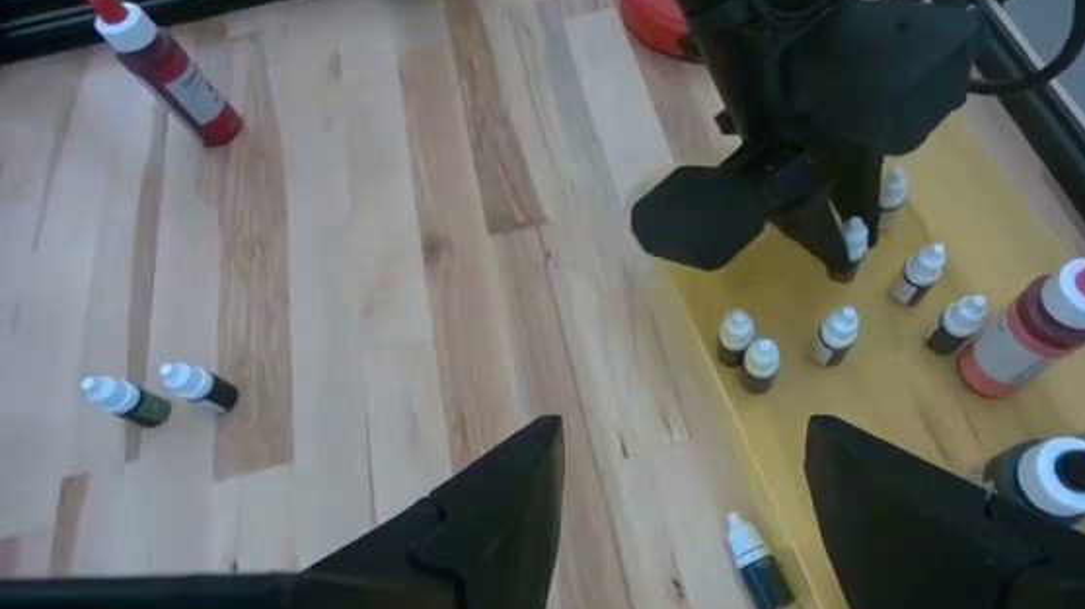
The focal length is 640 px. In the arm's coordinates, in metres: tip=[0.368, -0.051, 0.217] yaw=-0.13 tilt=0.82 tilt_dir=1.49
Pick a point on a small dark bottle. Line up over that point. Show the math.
Small dark bottle: pixel (113, 394)
Going straight down, the gripper lands at: (671, 575)
Offset right in the picture ≈ -0.295 m
Offset up in the picture ≈ 0.088 m
Picture right, in the arm's axes = (cos(yaw), sin(yaw)) = (cos(-0.13), sin(-0.13)) = (0.992, -0.130)
Picture up, in the arm's axes = (-sin(yaw), cos(yaw)) = (0.130, 0.992)
Move = offset right × picture right + offset up × picture up = -0.295 × (0.992, -0.130) + 0.088 × (0.130, 0.992) = (-0.281, 0.126) m
Target = tip + move = (0.368, -0.051) + (-0.281, 0.126) = (0.087, 0.075) m
Length of the move = √((-0.281)² + 0.126²) = 0.308 m
Already lined up (within 0.02 m)? 0.308 ≥ 0.02, so no
